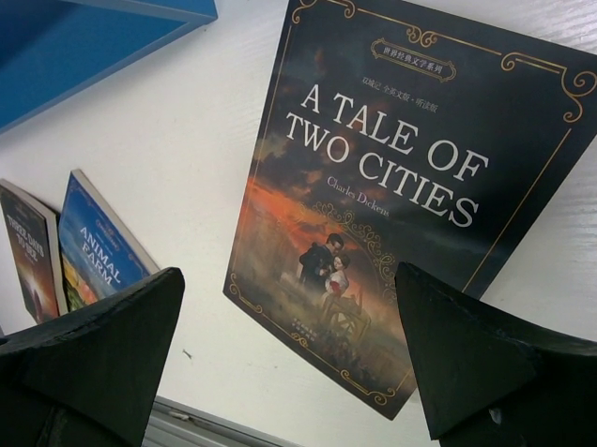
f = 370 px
Input: I'm wondering how far point x=90, y=353 is from point x=419, y=148. Answer in centimetres. Roughly is fine.
Output: 14
Input: is point x=419, y=148 closer than 40 centimeters to the camera
Write 1 for yes and 0 for no.
Output: 1
Input: Estimate depth: point x=475, y=179. Answer in centimetres. Roughly is fine.
Output: 15
Input: From this vantage point, how far off is point x=90, y=353, in centimetres? Roughly is fine.
Output: 8
Input: checking depth order, point x=426, y=137 or point x=223, y=358 nearer the camera?
Output: point x=426, y=137
Input: Report the depth value at point x=545, y=146. Answer in centimetres. Roughly is fine.
Output: 14
Input: How much distance separates the camera from point x=484, y=77, in centimetres? Roughly is fine.
Output: 14
Input: Compute the norm of the vector from point x=545, y=146 to point x=223, y=358. Answer in centimetres. Roughly is fine.
Output: 30
